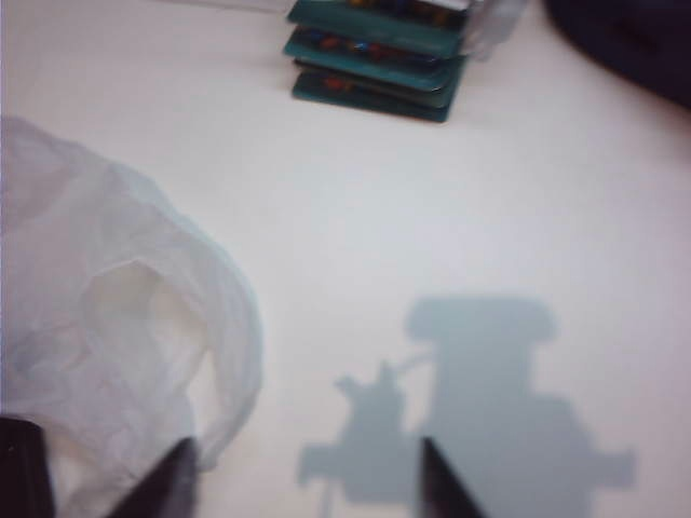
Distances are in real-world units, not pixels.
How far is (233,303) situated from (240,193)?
0.285 ft

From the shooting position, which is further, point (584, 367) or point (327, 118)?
point (327, 118)

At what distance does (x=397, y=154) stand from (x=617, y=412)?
223mm

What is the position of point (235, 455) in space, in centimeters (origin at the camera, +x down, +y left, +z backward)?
(12.9, 7.5, -32.0)

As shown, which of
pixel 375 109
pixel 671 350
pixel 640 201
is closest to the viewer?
pixel 671 350

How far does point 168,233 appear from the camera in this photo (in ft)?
1.193

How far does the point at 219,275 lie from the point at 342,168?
0.122 metres

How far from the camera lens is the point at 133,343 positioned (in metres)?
0.355

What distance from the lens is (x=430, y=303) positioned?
0.331 metres

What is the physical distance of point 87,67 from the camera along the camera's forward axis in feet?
1.454

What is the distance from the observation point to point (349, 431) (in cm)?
31.4

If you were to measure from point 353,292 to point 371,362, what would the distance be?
0.049 meters

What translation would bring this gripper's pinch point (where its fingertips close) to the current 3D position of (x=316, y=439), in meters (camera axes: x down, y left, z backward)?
(0.080, 0.013, -0.220)

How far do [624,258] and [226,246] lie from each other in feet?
0.904

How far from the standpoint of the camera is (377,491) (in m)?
0.301

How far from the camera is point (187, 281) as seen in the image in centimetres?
36.3

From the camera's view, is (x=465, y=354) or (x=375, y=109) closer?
(x=465, y=354)

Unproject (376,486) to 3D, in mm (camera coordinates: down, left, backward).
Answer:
(140, -15, -302)

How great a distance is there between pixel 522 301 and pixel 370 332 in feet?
0.333

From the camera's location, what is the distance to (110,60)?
1.448ft

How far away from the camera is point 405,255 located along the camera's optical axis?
1.130ft

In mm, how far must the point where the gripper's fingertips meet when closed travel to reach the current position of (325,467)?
235

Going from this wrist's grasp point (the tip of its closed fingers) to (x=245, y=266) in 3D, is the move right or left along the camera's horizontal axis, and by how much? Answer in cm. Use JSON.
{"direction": "left", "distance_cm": 6.9}

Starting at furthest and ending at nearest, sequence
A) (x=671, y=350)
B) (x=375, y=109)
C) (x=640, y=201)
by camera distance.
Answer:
(x=375, y=109), (x=640, y=201), (x=671, y=350)

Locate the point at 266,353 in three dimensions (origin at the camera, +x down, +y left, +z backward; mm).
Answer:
(66, 59, -338)

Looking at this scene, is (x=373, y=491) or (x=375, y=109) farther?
(x=375, y=109)

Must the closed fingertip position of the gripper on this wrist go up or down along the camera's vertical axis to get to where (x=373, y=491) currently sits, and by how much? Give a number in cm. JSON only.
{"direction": "down", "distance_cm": 10.6}
